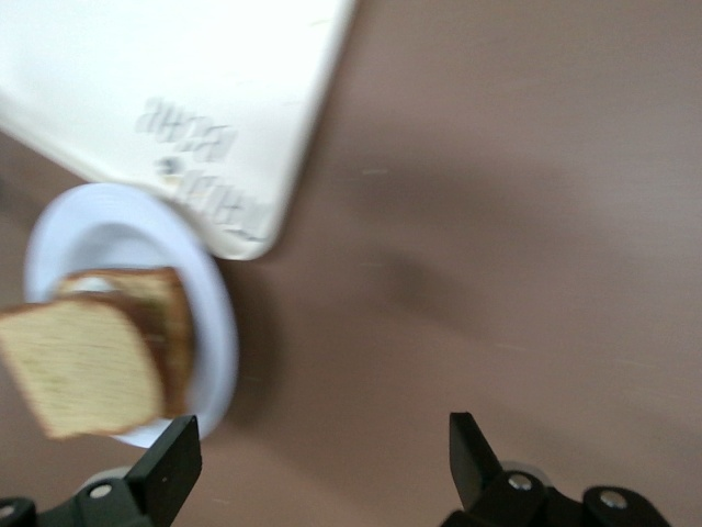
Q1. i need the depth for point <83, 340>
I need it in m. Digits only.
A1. 0.301

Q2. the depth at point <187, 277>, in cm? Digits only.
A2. 30.9

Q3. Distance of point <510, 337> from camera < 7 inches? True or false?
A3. False

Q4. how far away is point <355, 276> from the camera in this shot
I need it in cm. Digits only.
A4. 28.6

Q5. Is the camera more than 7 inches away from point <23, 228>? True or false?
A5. True

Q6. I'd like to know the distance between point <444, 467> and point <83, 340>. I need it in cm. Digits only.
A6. 26.8

